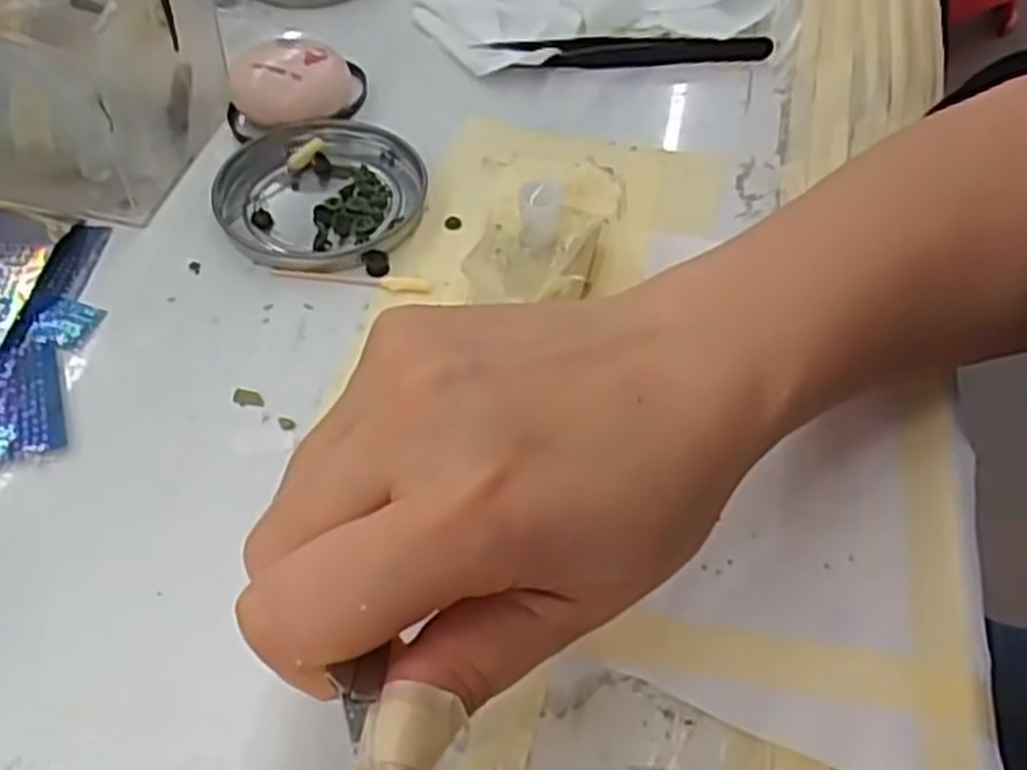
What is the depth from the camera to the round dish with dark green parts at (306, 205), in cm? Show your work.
Opposite edges: (211, 193), (427, 193)
Physical size across the line of sight ≈ 8.3 cm
Size in pixels = 427 - 211 = 216 px
Focal length ≈ 900 px
Distance from the camera = focal length * physical size / size in pixels = 900 * 8.3 / 216 = 34.6 cm
